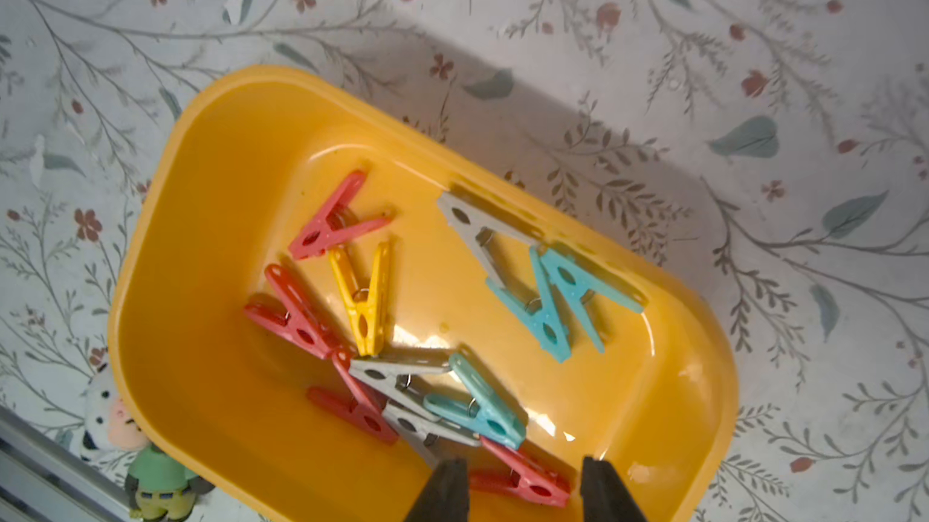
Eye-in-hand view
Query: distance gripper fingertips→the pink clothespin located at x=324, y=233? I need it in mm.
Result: 170 millimeters
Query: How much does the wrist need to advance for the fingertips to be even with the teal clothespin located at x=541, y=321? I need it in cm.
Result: 10.8 centimeters
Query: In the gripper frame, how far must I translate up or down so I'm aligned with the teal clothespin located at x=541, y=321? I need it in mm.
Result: down by 32 millimeters
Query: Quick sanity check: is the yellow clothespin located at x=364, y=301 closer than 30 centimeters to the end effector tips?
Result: yes
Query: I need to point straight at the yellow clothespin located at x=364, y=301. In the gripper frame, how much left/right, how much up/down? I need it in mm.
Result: left by 86 millimeters, down by 29 millimeters
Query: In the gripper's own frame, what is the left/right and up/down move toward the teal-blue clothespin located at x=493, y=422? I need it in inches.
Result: left by 0.7 inches, down by 3.3 inches
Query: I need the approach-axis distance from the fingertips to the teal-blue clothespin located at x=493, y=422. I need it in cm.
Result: 9.6 centimeters
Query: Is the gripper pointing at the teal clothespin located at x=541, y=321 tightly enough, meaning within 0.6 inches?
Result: no
